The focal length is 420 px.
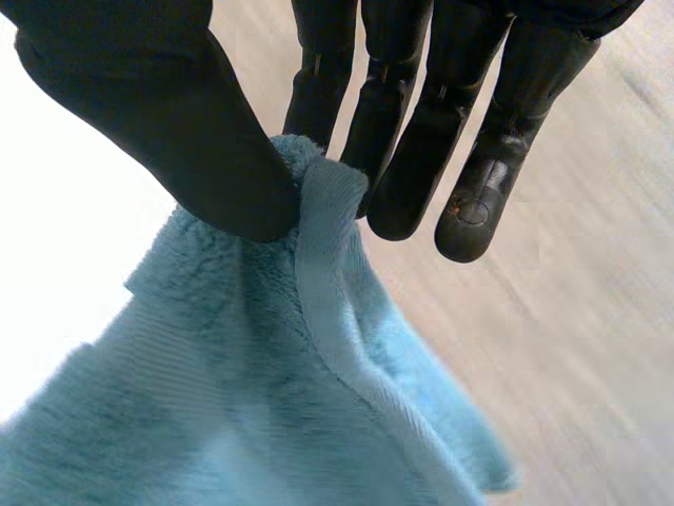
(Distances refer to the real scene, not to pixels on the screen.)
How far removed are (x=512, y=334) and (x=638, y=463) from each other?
0.21 metres

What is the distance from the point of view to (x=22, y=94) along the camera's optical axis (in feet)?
1.65

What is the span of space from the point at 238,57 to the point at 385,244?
345 millimetres

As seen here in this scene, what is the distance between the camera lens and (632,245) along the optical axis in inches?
19.61

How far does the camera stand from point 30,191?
0.52m

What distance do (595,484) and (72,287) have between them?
0.70 m

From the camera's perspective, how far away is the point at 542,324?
0.53 m

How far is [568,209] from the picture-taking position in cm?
51.4

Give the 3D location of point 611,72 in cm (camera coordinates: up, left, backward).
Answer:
(21.4, -33.5, -49.5)

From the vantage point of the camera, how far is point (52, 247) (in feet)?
1.68

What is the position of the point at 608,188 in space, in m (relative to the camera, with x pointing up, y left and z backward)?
(0.075, -0.335, -0.502)

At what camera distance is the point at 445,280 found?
0.55 m

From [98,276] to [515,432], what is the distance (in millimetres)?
565

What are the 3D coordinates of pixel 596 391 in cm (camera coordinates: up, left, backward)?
(-17.8, -33.1, -51.7)

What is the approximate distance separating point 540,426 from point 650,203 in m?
0.31

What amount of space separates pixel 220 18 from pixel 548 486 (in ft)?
2.59

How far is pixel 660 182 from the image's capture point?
487 mm

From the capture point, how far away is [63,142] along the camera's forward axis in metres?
0.51
